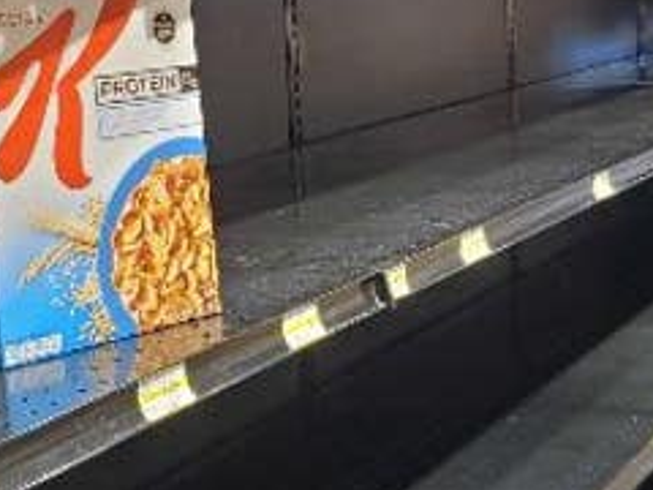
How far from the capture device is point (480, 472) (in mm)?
2322

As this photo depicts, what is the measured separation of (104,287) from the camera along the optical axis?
55.3 inches

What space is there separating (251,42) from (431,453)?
0.69 meters

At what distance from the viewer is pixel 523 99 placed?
3.27m

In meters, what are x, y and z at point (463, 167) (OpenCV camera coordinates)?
(0.20, -0.11, 2.36)

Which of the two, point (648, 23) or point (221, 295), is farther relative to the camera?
point (648, 23)

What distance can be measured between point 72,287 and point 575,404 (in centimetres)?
141

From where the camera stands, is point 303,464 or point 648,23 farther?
point 648,23

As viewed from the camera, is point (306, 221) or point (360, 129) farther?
point (360, 129)

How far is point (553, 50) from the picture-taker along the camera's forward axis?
3.78 m

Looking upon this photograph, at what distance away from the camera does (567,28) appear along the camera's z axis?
3.87m

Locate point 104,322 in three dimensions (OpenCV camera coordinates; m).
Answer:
(-0.19, 0.07, 1.40)

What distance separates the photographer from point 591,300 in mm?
3356

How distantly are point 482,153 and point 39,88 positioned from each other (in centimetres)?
125

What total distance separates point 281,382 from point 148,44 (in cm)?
128

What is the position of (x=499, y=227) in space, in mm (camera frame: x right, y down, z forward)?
(204, -21, 1923)

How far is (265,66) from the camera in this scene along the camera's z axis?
257cm

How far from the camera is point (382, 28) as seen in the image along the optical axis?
296 cm

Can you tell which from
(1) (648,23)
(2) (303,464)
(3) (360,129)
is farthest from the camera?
(1) (648,23)

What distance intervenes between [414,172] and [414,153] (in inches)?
7.6

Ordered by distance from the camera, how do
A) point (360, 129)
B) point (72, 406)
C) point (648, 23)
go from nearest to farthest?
point (72, 406) → point (360, 129) → point (648, 23)

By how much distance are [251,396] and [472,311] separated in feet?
2.63

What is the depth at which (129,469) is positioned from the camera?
225 cm
